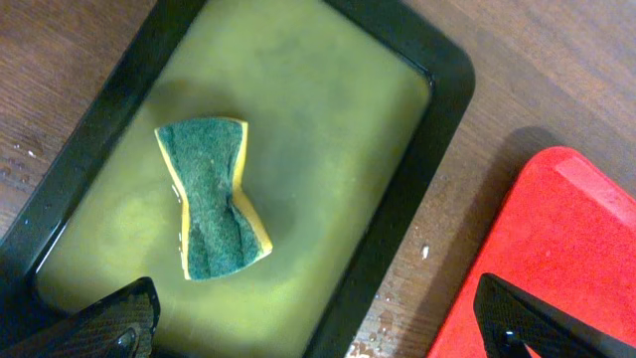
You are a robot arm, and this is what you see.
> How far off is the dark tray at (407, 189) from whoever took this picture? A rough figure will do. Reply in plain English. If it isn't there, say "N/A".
From where the picture was taken, the dark tray at (407, 189) is about 223 mm away.
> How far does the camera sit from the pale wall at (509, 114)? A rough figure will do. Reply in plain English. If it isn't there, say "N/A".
N/A
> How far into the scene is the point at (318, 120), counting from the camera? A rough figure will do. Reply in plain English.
From where the picture was taken, the point at (318, 120) is about 229 mm away.
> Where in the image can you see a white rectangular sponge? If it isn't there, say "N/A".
N/A
